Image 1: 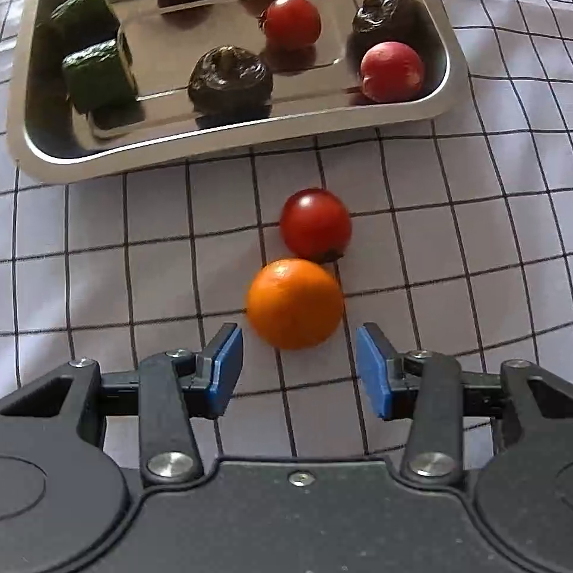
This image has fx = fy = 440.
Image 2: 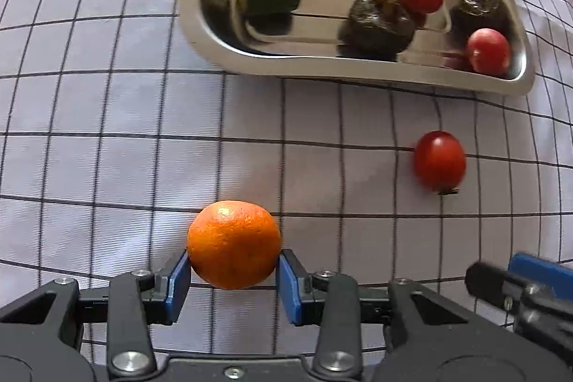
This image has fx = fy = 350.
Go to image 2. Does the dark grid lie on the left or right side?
left
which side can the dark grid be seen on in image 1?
right
